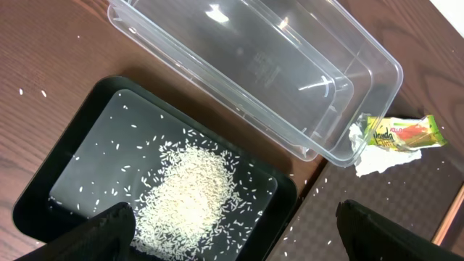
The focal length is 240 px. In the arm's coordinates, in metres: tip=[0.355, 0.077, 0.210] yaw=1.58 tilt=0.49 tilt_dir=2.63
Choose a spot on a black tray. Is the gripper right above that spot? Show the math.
Black tray: at (84, 162)
Where the gripper would land: (189, 151)
Gap right in the picture ≈ -0.121 m
Gap up in the picture ≈ -0.012 m
Picture right, in the arm's axes = (cos(yaw), sin(yaw)) = (cos(1.58), sin(1.58)) = (-0.009, 1.000)
Picture up, in the arm's axes = (-sin(yaw), cos(yaw)) = (-1.000, -0.009)
Move = gap right × picture right + gap up × picture up = -0.121 × (-0.009, 1.000) + (-0.012) × (-1.000, -0.009) = (0.013, -0.121) m
New position = tip + move = (0.355, 0.077) + (0.013, -0.121) = (0.368, -0.044) m
Length of the move = √(0.013² + (-0.121)²) = 0.122 m
Lined up (within 0.02 m)? 0.122 ≥ 0.02, so no
